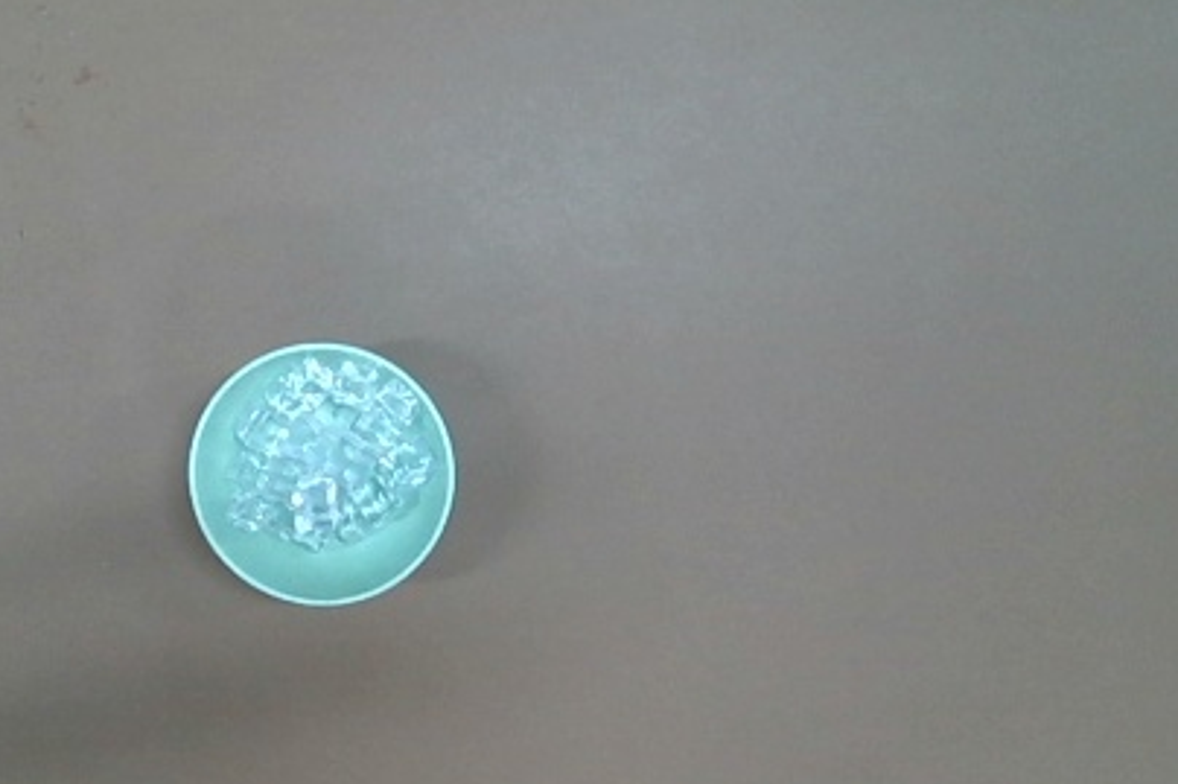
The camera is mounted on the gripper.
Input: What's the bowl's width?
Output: 13.5 centimetres
